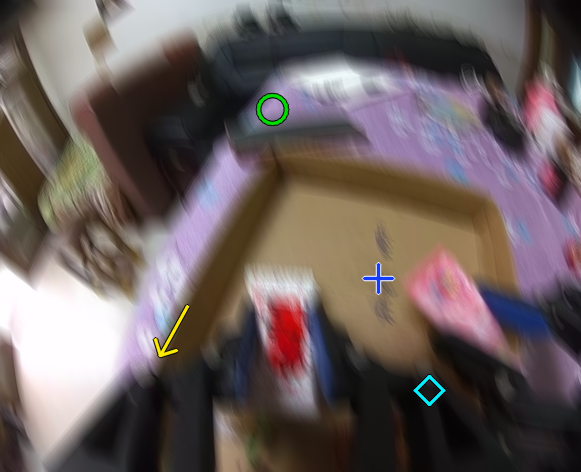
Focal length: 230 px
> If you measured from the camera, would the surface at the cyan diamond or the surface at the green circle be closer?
surface at the cyan diamond
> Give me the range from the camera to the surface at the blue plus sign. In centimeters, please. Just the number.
15.3
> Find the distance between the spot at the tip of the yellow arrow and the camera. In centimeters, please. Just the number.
10.4
